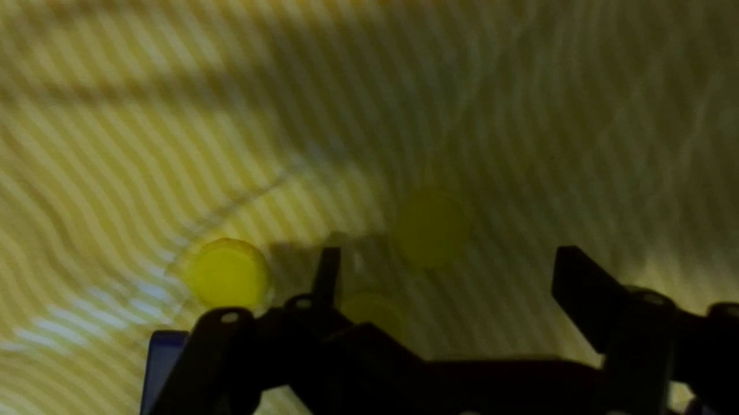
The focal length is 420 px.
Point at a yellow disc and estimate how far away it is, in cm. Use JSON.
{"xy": [227, 274], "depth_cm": 17.2}
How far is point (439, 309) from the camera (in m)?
0.18
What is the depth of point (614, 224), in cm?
17.0
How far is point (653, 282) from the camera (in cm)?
17.9
